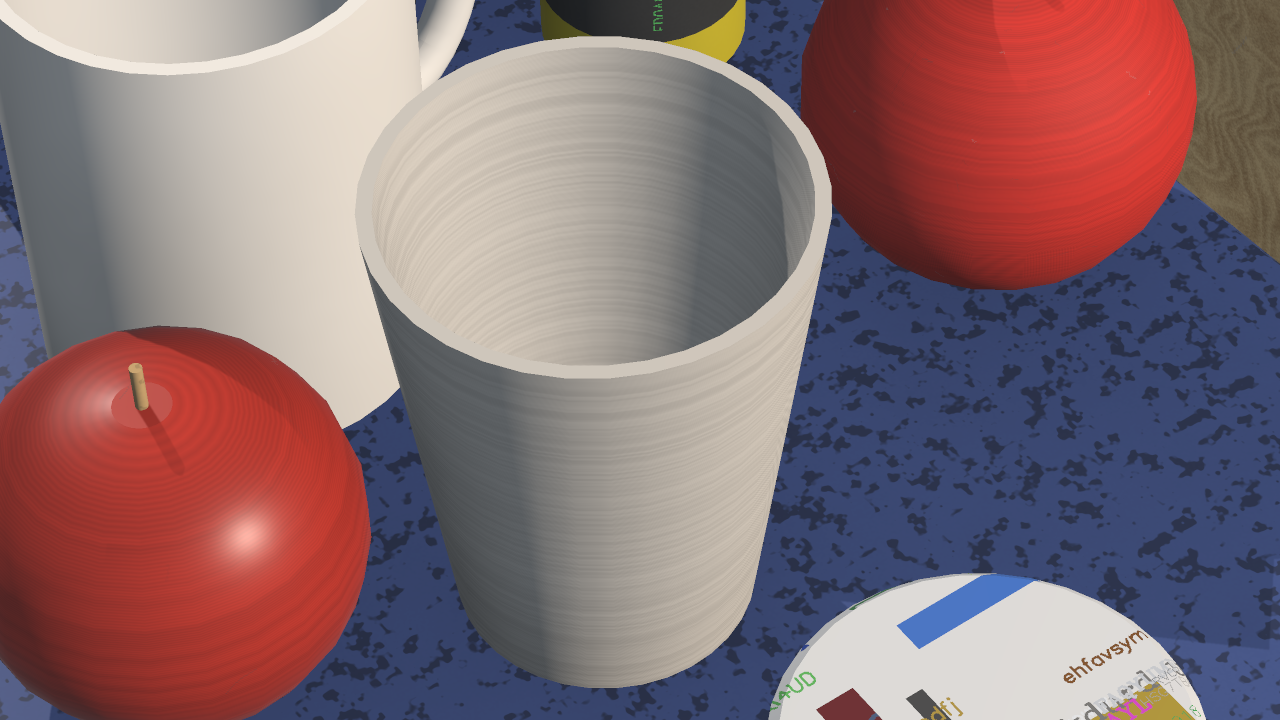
(1) Which of these two is further from the camera: the cup located at (604, 266), the surface at (1219, 161)? Reply in plain English.
Solution: Of the cup located at (604, 266) and the surface at (1219, 161), the more remote from the camera is the surface at (1219, 161).
(2) Is the surface at (947, 702) less than 300 mm out from the lens? Write 1 for yes and 0 for no.
Solution: 0
(3) Depth reading at the surface at (776, 338)? Reply in plain English.
Solution: From where the picture was taken, the surface at (776, 338) is about 651 mm away.
(4) Which one's further back, the surface at (1119, 617) or the surface at (31, 210)? Reply in plain English.
Solution: Of the surface at (1119, 617) and the surface at (31, 210), the more remote from the camera is the surface at (31, 210).
